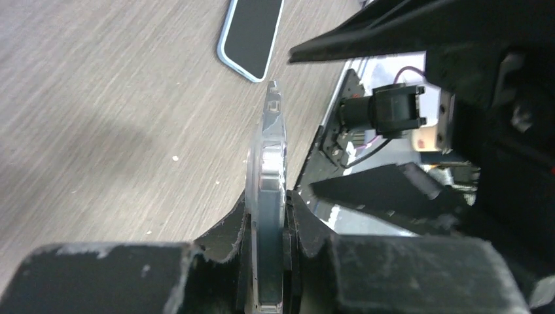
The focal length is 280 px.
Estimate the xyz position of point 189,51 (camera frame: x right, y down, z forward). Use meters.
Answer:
(-0.100, -0.121, 0.320)

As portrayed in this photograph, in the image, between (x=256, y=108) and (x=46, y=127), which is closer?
(x=46, y=127)

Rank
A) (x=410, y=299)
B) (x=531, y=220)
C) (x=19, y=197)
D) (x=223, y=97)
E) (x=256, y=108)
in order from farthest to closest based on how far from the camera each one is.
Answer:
(x=256, y=108)
(x=223, y=97)
(x=19, y=197)
(x=531, y=220)
(x=410, y=299)

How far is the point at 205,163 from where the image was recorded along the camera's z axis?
33.6 centimetres

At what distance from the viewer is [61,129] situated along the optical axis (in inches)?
9.24

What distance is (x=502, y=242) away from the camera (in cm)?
13.3

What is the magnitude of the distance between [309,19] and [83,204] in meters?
0.429

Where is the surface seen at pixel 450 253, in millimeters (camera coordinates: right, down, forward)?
(21, 11, 34)

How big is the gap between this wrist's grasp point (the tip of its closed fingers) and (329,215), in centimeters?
39.5

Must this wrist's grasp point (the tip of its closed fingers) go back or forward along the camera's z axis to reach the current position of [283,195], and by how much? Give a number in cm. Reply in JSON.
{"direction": "back", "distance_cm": 6.1}

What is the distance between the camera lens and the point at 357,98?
51.9 centimetres

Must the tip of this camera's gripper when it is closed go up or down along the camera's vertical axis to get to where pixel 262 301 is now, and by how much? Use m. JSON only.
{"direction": "down", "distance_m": 0.032}

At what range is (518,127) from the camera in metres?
0.131

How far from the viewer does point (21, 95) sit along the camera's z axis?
0.216m

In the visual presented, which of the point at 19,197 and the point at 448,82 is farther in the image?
the point at 19,197

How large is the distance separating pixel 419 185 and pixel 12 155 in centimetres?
29.2

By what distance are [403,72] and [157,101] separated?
2.285ft

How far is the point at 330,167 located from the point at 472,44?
43.2cm

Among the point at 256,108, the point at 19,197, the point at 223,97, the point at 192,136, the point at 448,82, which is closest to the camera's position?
the point at 448,82

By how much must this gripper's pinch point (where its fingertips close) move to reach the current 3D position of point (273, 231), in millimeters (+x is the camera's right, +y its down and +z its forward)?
(2, 5, -59)

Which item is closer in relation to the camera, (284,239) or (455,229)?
(284,239)

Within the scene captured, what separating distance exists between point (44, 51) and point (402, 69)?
761 mm

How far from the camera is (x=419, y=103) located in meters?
0.428

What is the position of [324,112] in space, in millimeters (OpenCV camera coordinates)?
(87, -83, 518)

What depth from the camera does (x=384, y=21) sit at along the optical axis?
0.130m

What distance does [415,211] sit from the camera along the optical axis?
0.157m

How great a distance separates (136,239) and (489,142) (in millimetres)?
295
